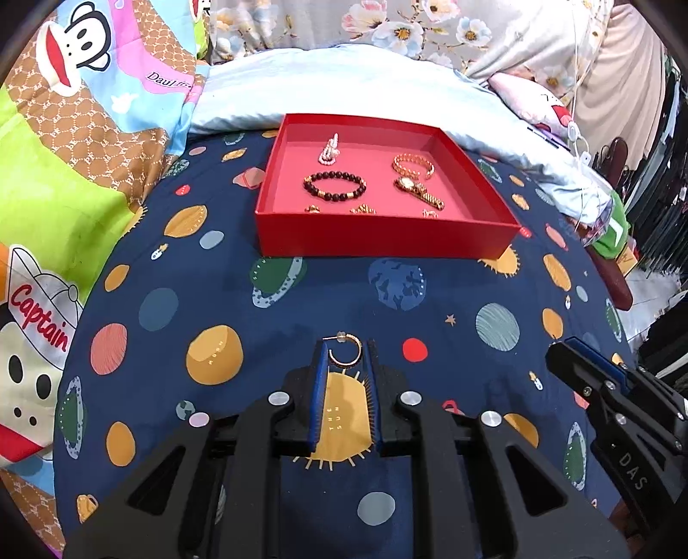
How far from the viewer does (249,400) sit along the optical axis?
0.151m

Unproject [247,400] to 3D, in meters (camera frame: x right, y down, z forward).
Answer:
(-0.063, 0.079, 0.152)

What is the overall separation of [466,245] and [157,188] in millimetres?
383

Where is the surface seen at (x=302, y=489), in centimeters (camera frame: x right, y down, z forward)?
(-2.5, 12.8, 12.2)

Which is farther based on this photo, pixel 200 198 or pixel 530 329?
pixel 200 198

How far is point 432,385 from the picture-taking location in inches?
6.72

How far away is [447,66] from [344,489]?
1.389 m

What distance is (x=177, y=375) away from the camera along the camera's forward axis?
0.497 feet

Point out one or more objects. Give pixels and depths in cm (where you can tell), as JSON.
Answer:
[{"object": "planet-print bedsheet", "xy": [164, 301], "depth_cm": 18.4}, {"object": "red tray", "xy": [383, 241], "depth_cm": 21.4}, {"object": "dark bead bracelet", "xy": [334, 189]}, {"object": "gold hoop earring", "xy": [344, 351]}]

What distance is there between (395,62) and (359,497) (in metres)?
1.218

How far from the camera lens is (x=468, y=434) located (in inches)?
2.58

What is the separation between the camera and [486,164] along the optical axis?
0.402m

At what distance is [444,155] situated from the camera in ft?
1.120

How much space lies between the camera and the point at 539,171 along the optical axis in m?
0.446

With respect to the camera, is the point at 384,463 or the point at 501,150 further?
the point at 501,150

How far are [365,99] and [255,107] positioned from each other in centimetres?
21.2

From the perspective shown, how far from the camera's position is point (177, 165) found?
0.316 m

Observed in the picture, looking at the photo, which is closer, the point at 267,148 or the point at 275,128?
the point at 267,148
